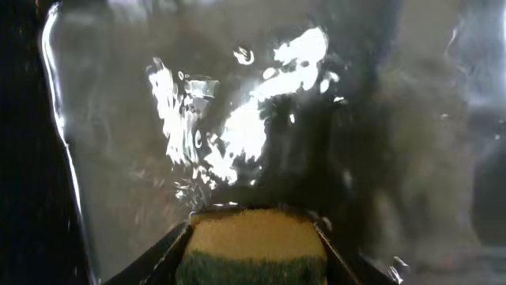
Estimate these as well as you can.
lateral move to align with the sponge at 253,257 = 0.1 cm to the right.
estimated depth of the sponge at 253,257 = 7.4 cm.
